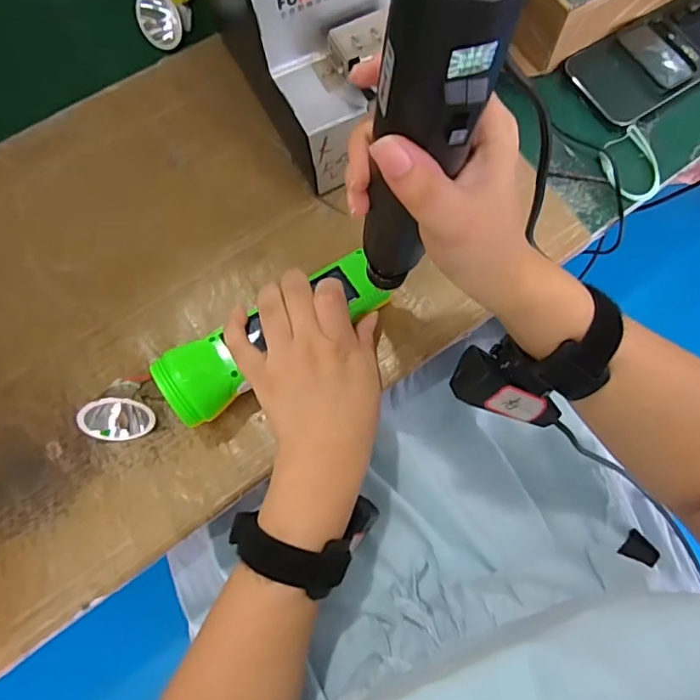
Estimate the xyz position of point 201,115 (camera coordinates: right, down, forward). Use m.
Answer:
(-0.119, -0.193, 0.453)

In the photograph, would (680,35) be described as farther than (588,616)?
Yes

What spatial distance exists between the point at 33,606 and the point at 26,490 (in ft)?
0.232

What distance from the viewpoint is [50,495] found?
0.387 metres

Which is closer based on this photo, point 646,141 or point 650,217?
point 646,141

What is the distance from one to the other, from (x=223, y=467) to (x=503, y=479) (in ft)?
0.716

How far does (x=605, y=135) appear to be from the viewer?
43.3cm

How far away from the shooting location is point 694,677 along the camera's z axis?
0.185 metres

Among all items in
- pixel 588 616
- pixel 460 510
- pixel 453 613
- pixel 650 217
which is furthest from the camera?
pixel 650 217

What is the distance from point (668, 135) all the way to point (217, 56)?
391 mm

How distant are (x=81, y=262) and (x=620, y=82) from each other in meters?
0.470

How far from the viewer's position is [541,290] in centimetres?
27.0

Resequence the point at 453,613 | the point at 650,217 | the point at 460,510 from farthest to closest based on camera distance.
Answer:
the point at 650,217 > the point at 460,510 > the point at 453,613

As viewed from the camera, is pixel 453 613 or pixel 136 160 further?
pixel 136 160

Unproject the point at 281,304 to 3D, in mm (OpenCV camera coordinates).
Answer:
(-42, -30, 358)

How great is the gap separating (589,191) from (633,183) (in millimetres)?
38

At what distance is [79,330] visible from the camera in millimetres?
413

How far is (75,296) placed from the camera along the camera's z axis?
0.420 meters

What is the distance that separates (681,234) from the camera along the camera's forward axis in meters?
1.245

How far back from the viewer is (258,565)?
13.06 inches

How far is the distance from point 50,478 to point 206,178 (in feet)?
0.792

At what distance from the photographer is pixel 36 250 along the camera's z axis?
16.78 inches

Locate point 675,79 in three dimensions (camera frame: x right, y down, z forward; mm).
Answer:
(283, -235, 433)
